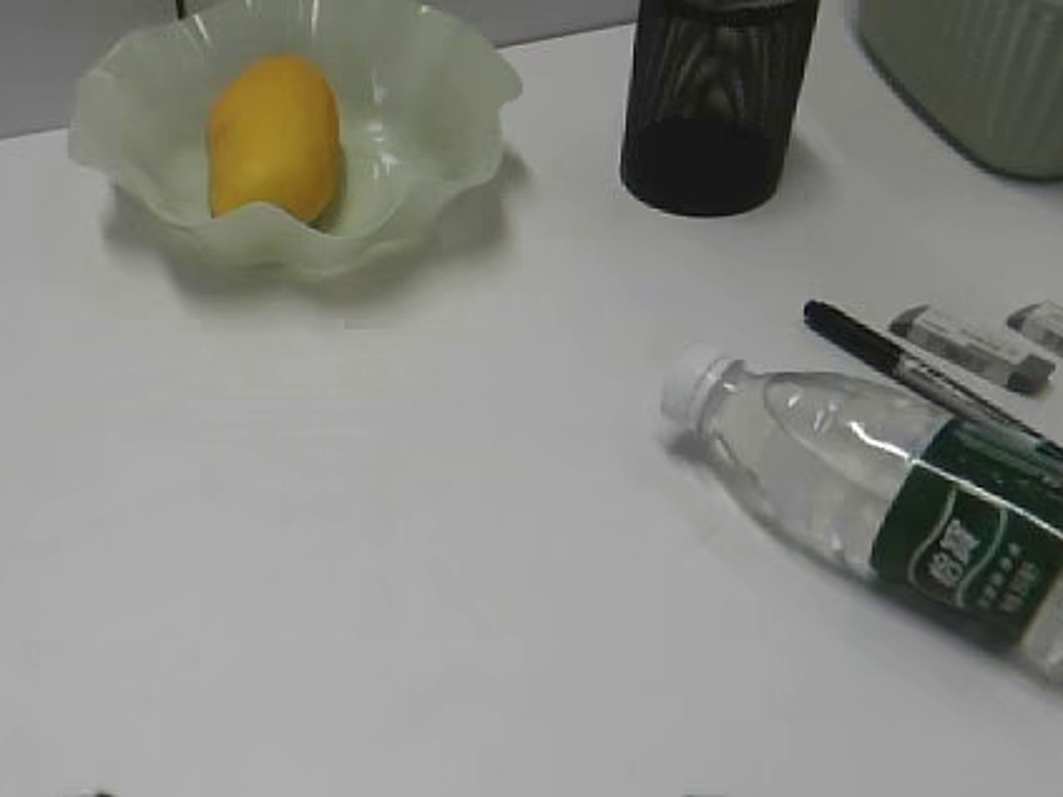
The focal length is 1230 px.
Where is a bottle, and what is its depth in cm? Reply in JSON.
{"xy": [961, 514], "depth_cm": 40.2}
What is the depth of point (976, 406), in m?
0.492
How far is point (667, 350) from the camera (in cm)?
53.5
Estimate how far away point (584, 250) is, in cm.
58.4
